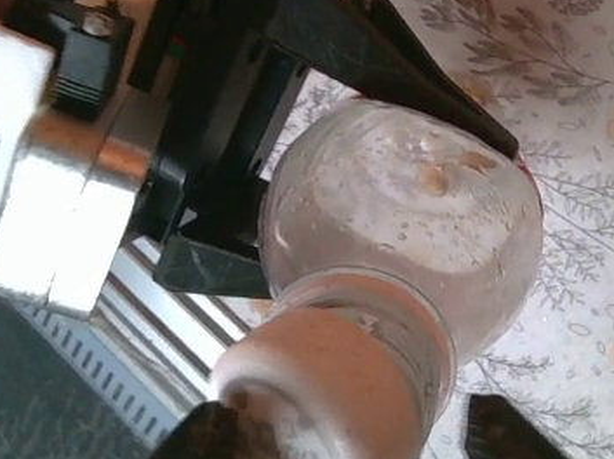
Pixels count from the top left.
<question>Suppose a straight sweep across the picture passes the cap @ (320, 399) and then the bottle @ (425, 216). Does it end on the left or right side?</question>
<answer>right</answer>
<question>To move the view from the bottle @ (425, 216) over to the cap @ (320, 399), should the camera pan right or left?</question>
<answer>left</answer>
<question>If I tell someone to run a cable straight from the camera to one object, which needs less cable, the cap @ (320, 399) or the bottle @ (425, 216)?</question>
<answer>the cap</answer>
